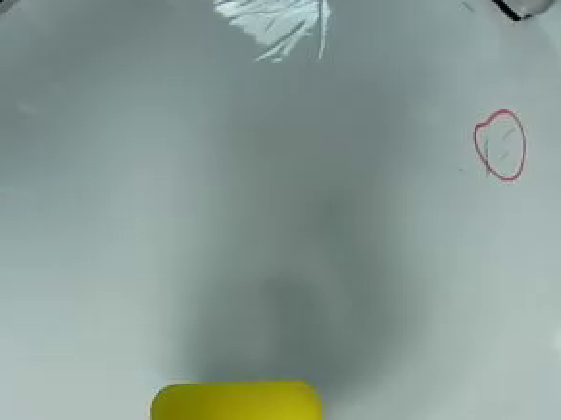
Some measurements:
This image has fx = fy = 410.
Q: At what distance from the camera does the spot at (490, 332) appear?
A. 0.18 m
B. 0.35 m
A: A
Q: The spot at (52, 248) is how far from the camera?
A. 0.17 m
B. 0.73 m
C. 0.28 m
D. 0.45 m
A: A
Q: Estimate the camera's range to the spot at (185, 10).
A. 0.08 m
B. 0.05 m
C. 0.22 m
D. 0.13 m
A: C
